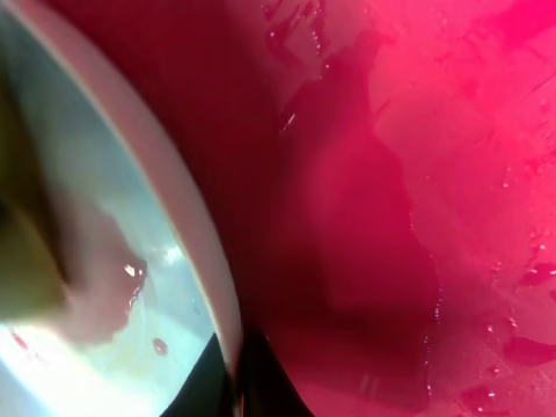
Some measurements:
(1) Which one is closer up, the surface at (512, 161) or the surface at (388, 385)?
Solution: the surface at (512, 161)
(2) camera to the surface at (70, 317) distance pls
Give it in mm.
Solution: 125 millimetres
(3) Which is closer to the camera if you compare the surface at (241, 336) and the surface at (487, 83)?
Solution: the surface at (487, 83)
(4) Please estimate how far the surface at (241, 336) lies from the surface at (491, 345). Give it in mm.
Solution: 48 millimetres
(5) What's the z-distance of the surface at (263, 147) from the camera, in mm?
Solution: 73 millimetres
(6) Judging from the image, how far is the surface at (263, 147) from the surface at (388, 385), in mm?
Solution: 56 millimetres
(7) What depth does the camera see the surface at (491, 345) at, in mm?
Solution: 69 millimetres
